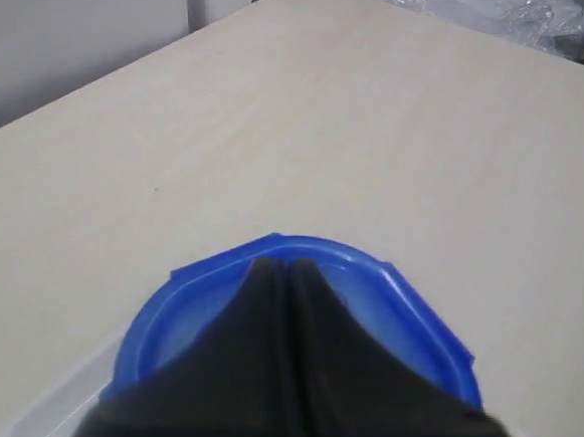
Seen from the camera, of point <144, 229> and point <4, 400> the further one is point <144, 229>.
The real-world distance between point <88, 41> and point <144, 229> is approximately 256 millimetres.
Between point <556, 17> and point <323, 416>, the greater distance from the camera belongs to point <556, 17>.
